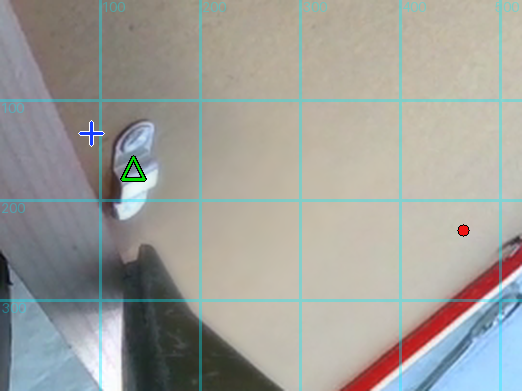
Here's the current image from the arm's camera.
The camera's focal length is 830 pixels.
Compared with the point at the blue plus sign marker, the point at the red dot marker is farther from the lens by 21.1 cm.
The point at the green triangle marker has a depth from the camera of 14.7 cm.
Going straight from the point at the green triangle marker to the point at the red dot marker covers 22.0 cm.
